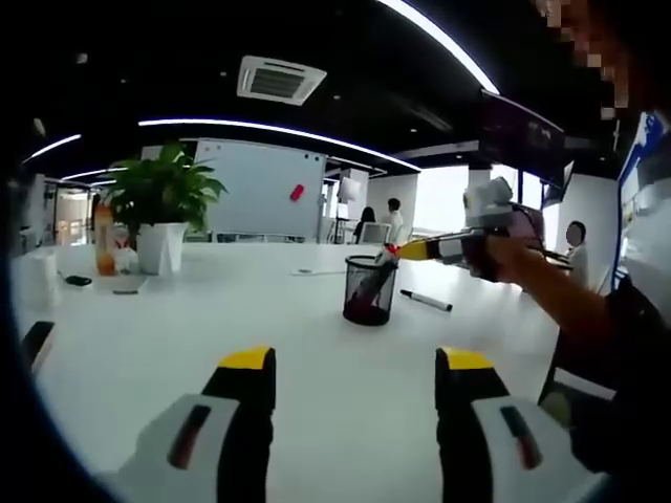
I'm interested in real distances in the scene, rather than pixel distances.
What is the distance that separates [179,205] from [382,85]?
9.701ft

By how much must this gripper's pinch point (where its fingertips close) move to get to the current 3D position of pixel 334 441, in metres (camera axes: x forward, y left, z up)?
(0.003, 0.009, -0.096)

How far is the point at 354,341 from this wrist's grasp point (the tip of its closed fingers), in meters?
0.183

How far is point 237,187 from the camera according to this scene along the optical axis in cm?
120.4

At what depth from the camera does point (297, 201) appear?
4.660 feet

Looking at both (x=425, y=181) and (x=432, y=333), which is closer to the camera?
(x=432, y=333)

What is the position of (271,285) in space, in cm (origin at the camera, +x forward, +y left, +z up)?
(48.0, 17.8, -7.0)

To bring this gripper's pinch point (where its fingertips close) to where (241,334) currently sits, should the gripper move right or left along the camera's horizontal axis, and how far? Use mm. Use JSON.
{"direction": "left", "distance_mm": 145}

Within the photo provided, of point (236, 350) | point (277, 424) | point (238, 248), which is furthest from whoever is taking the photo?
point (238, 248)

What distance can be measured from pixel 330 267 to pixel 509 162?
0.914 m

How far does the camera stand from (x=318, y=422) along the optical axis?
0.479ft

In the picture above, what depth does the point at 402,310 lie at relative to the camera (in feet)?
1.368

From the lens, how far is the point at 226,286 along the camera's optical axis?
42.8cm

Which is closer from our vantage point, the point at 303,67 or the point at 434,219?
the point at 303,67

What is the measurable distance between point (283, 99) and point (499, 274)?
3.134m

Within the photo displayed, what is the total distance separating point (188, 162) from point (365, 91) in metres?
2.954

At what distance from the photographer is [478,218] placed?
27.5 centimetres

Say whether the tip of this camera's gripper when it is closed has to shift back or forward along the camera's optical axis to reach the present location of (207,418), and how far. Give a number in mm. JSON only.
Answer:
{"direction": "back", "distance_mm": 80}

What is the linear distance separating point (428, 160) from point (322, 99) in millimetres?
3118

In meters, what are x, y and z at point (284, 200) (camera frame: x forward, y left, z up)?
(1.376, 0.422, 0.353)

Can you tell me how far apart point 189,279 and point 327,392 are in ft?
1.445

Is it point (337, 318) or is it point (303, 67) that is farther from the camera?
point (303, 67)

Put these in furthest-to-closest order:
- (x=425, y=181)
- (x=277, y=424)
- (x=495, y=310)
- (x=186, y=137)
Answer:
(x=425, y=181) → (x=186, y=137) → (x=495, y=310) → (x=277, y=424)

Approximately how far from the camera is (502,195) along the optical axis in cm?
25.3

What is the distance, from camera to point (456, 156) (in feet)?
14.200

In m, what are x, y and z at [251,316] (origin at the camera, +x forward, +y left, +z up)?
(0.319, 0.156, -0.099)

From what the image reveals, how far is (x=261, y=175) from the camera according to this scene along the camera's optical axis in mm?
1268
